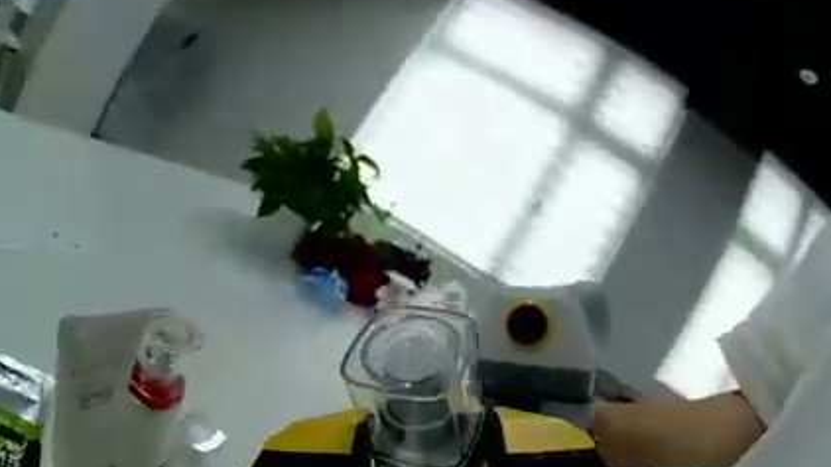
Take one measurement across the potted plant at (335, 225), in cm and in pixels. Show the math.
Physical size ~ 47.1 cm
Opposite edges: (290, 138), (373, 297)
Apparent size = sqrt((373 - 290)**2 + (297 - 138)**2) = 179 px
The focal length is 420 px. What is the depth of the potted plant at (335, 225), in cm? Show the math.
Distance = focal length * physical size / apparent size = 420 * 47.1 / 179 = 110.5 cm
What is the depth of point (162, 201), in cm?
85.2
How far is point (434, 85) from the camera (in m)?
2.416
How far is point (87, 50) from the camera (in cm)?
181.5
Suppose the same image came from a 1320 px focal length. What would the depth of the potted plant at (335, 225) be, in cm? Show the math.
Distance = focal length * physical size / apparent size = 1320 * 47.1 / 179 = 347.3 cm
